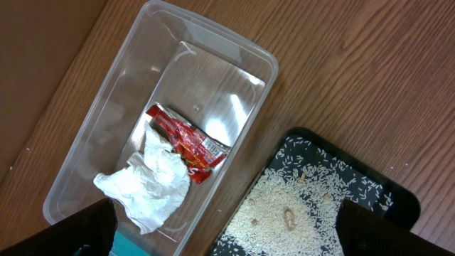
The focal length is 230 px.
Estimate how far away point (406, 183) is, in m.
0.31
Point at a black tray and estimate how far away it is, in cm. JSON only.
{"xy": [391, 192], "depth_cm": 30.8}
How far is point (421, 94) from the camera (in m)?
0.30
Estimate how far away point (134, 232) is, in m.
0.36
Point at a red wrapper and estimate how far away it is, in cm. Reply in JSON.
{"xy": [189, 142], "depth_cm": 32.4}
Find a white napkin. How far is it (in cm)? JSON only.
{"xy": [153, 177], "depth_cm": 33.4}
